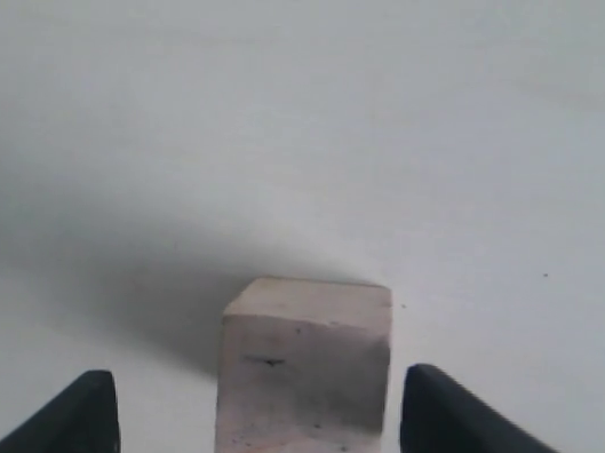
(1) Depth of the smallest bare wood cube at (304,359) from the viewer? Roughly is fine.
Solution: It's roughly 5 in from the lens.
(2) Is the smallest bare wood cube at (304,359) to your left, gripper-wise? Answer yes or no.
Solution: no
